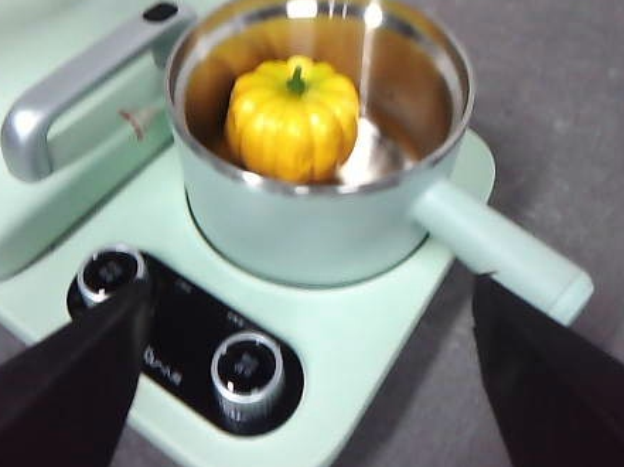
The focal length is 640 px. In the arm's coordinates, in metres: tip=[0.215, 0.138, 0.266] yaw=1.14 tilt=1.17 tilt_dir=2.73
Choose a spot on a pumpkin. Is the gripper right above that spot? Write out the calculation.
Pumpkin: at (290, 118)
Where the gripper would land: below the image
Offset right in the image ~ -0.014 m
Offset up in the image ~ 0.196 m
Image right, in the arm's axes = (cos(yaw), sin(yaw)) = (cos(1.14), sin(1.14)) = (0.418, 0.909)
Image up, in the arm's axes = (-sin(yaw), cos(yaw)) = (-0.909, 0.418)
Move = offset right * image right + offset up * image up = -0.014 * (0.418, 0.909) + 0.196 * (-0.909, 0.418) = (-0.184, 0.069) m
New position = tip + move = (0.215, 0.138) + (-0.184, 0.069) = (0.031, 0.207) m
Distance to move = sqrt((-0.184)**2 + 0.069**2) = 0.197 m
Lined up (within 0.02 m)? 0.197 >= 0.02, so no
